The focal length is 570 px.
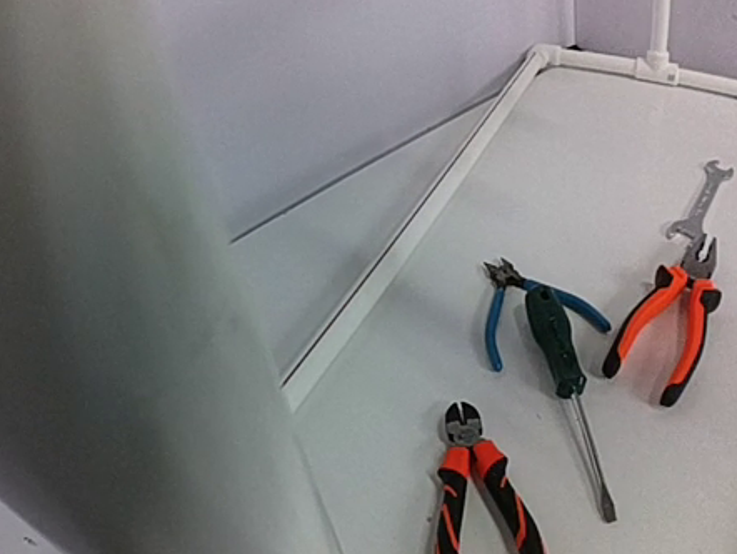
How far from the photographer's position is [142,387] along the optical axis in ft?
0.14

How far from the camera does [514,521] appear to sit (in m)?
0.32

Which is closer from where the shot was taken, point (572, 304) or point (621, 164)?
point (572, 304)

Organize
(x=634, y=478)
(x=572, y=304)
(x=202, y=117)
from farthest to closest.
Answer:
1. (x=202, y=117)
2. (x=572, y=304)
3. (x=634, y=478)

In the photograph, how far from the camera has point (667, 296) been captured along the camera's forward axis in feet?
1.41

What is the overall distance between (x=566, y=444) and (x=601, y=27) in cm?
79.9

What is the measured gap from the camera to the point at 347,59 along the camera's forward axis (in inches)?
24.96

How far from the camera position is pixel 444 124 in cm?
77.2

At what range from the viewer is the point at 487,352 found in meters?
0.44

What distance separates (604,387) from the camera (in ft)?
1.30

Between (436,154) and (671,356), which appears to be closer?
(671,356)

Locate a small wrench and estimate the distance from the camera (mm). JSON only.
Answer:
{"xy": [702, 204], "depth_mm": 544}

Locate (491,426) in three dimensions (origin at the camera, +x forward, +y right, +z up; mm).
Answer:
(390, 88, -104)

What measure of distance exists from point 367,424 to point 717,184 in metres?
0.48

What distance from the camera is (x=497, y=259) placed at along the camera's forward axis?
0.52 m

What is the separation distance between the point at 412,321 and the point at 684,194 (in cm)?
34.7

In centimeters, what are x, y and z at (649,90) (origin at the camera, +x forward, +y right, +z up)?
(75.0, 41.9, 27.5)

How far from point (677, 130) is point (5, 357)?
0.79 metres
